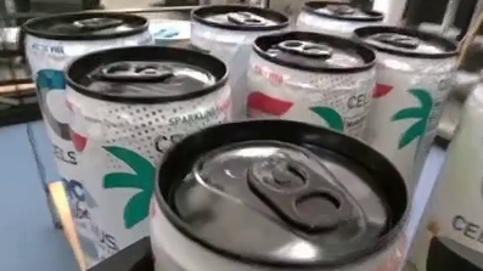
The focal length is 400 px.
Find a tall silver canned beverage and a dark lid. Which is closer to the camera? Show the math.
Tall silver canned beverage: at (280, 205), depth: about 8.3 cm
Dark lid: at (136, 74), depth: about 13.3 cm
Comparison: 8.3 < 13.3
Closer to the camera: tall silver canned beverage
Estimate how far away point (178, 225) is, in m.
0.077
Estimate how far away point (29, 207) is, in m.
0.379
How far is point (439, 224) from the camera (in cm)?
18.2
